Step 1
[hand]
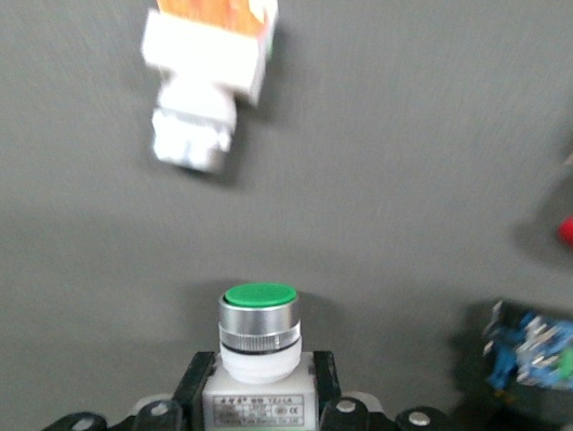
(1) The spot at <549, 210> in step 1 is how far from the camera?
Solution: around 16.9cm
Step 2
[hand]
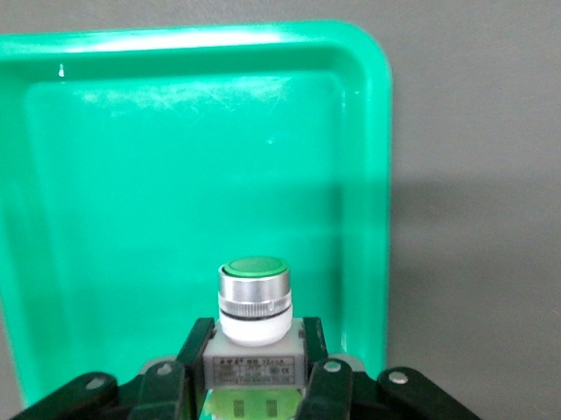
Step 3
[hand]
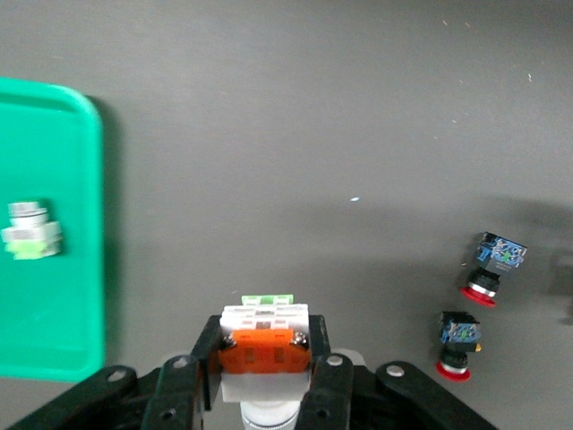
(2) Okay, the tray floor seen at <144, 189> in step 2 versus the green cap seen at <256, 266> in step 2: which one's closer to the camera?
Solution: the green cap
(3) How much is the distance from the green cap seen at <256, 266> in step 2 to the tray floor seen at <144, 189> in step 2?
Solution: around 14.9cm
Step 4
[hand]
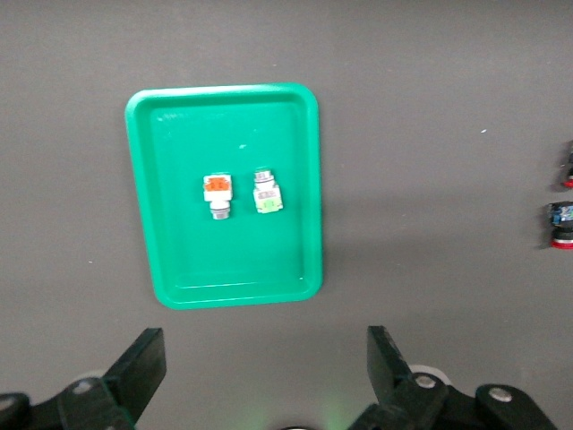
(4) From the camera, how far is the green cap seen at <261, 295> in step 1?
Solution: around 14.5cm
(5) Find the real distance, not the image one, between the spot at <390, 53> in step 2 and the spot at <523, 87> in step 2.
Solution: around 9.1cm
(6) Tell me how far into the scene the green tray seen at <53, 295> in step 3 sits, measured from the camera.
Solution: around 40.6cm
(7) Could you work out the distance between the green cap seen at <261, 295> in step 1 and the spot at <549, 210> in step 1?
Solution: around 12.3cm
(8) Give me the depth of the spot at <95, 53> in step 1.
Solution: around 16.6cm
